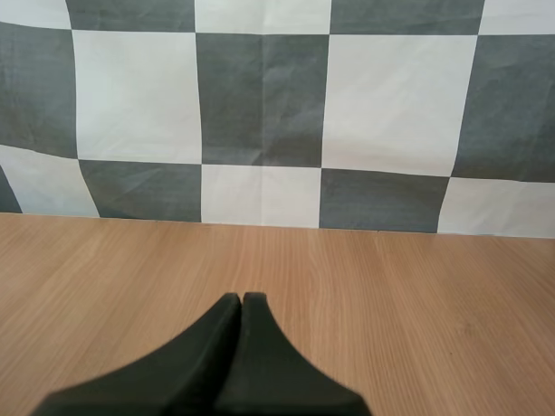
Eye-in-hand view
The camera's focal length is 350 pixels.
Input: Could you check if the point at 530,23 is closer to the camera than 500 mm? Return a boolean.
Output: true
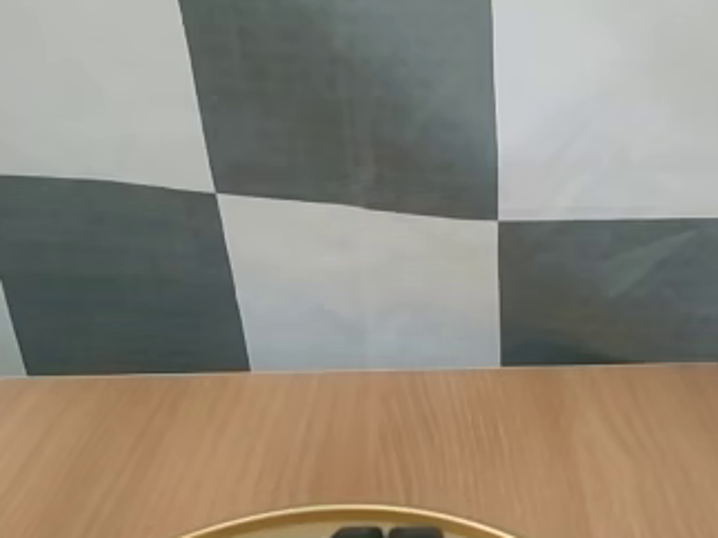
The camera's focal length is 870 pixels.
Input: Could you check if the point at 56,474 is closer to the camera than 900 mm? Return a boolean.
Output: true
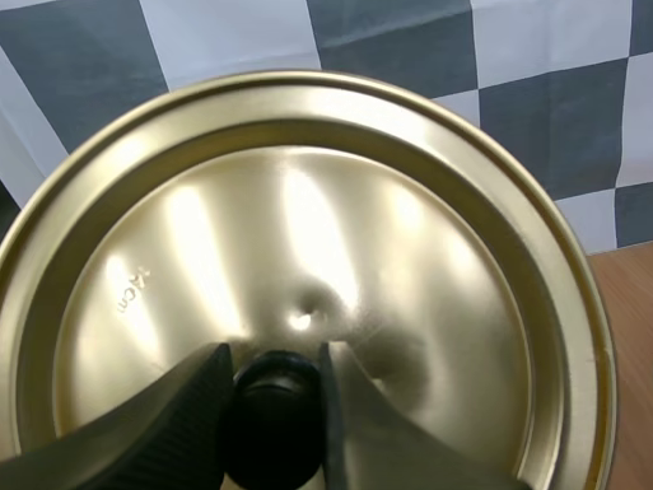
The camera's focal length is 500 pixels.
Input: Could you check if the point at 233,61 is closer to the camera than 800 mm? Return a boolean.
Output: true
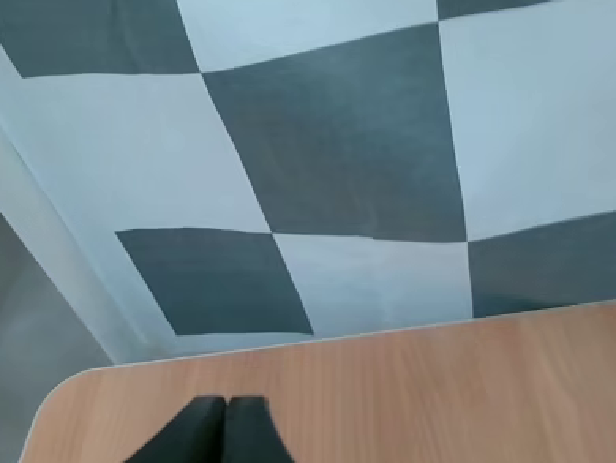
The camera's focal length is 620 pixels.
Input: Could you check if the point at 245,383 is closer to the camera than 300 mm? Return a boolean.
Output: false
